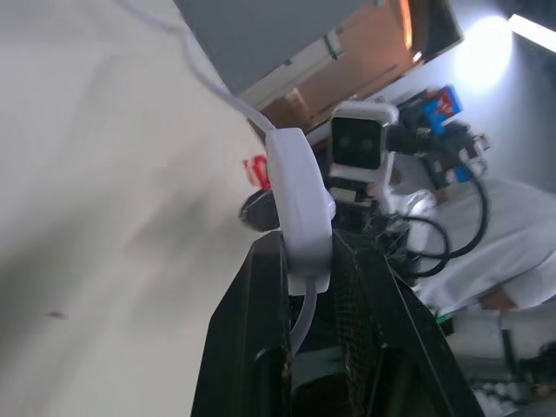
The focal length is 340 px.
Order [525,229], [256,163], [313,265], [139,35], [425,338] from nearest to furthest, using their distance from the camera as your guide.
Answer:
[425,338], [313,265], [139,35], [256,163], [525,229]

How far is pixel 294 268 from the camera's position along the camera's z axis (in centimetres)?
9.1

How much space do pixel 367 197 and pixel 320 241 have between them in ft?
0.595

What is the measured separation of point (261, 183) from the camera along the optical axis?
54.7 cm

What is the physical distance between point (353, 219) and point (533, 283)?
0.978 metres

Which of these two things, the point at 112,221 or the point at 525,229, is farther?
the point at 525,229

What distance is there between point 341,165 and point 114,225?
16.7 cm

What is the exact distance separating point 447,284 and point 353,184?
886 millimetres

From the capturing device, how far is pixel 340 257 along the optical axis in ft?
0.279

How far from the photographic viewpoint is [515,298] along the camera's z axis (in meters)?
0.953

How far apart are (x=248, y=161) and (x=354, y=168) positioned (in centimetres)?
30.9

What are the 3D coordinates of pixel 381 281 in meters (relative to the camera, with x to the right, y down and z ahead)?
(0.021, 0.015, 0.070)

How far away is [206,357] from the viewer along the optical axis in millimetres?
61

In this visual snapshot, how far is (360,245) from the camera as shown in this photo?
81 millimetres

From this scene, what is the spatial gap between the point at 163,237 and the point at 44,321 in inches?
4.41

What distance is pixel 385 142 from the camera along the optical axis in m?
0.240

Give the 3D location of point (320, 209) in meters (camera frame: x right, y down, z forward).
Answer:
(0.011, 0.000, 0.091)

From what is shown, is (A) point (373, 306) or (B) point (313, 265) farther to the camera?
(B) point (313, 265)

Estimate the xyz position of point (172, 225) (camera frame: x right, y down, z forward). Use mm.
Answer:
(-87, 13, 282)

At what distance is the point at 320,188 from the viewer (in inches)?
3.75

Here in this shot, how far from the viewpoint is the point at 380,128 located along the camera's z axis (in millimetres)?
234

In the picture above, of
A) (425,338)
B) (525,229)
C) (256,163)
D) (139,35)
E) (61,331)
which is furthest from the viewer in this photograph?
(525,229)

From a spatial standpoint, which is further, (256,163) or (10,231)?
(256,163)
